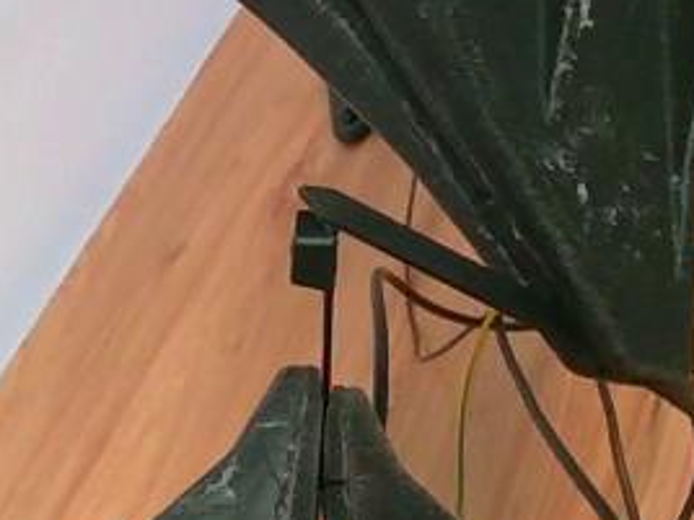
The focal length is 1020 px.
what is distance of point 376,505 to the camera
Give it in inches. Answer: Its depth is about 3.7 in.
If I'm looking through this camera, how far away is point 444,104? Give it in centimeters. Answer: Somewhere near 12.6 cm.
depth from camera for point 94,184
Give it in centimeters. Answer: 57.5 cm or so.
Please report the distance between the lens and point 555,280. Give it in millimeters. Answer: 127 mm, roughly.
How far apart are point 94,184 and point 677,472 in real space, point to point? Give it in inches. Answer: approx 15.9 in
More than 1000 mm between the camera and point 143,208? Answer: No.
